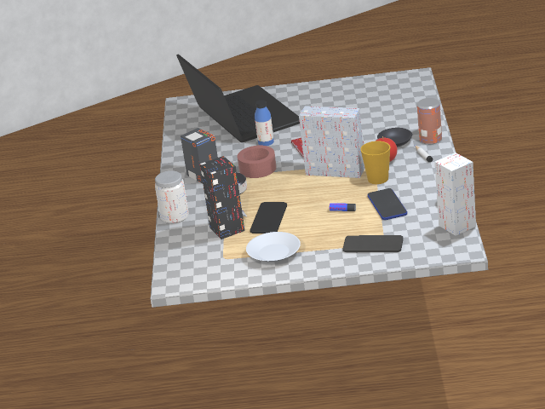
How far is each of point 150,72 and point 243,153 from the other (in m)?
2.61

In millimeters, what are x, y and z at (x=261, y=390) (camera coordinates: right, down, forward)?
(-37, 593, 4713)

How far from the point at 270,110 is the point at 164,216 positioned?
2.215 ft

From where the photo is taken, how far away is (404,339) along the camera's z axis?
15.961 feet

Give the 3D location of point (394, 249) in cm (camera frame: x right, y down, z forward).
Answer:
(31.4, 11.5, 379.3)

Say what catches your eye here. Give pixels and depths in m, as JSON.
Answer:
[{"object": "jar", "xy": [171, 197], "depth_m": 4.003}, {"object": "cup", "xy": [376, 161], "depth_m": 4.062}]

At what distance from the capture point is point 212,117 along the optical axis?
4.58 m

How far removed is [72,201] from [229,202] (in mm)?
2137

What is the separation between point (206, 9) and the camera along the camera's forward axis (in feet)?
22.32

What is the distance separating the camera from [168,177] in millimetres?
4013

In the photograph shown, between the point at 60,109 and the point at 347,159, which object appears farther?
the point at 60,109

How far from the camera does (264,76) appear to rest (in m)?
6.75

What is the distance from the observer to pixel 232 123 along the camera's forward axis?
14.397ft

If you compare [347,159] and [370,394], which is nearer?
[347,159]

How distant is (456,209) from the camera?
3794mm

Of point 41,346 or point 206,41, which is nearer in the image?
point 41,346

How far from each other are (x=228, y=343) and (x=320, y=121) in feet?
3.75

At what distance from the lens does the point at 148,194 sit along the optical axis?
5911 millimetres
